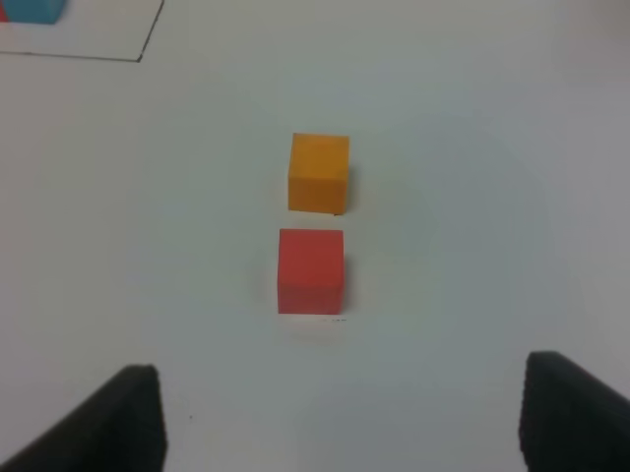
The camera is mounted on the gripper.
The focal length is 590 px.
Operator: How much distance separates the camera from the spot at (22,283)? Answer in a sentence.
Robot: The distance from the camera to the spot at (22,283) comes out to 0.393 metres.
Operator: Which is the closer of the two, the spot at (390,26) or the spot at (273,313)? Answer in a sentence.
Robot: Out of the spot at (390,26) and the spot at (273,313), closest to the camera is the spot at (273,313).
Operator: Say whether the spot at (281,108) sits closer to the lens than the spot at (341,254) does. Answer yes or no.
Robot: No.
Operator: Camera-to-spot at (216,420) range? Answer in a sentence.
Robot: The range from the camera to the spot at (216,420) is 0.340 metres.
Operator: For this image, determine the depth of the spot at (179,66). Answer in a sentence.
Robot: The distance between the lens and the spot at (179,66) is 0.533 metres.
